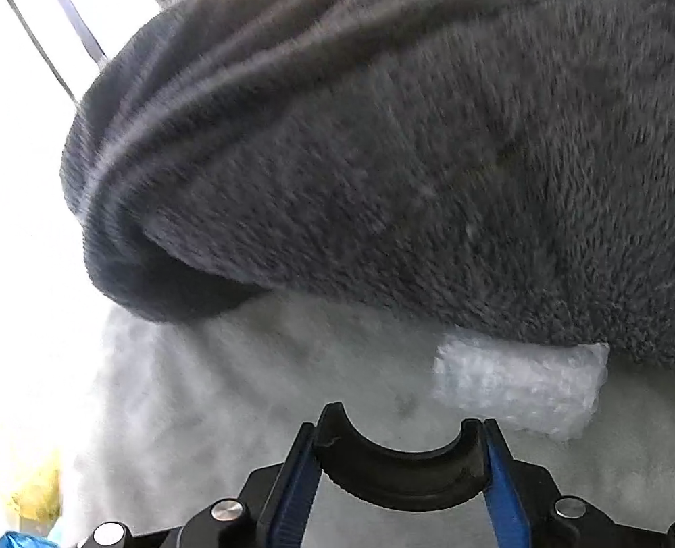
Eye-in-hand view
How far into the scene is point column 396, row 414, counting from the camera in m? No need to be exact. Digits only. 0.18
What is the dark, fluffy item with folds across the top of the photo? It is a dark grey fleecy blanket.
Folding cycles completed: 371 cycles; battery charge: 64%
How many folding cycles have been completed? 371 cycles
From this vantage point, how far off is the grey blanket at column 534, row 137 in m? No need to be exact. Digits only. 0.13
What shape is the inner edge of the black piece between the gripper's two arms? A curved arc, like a crescent
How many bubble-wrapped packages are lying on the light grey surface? One
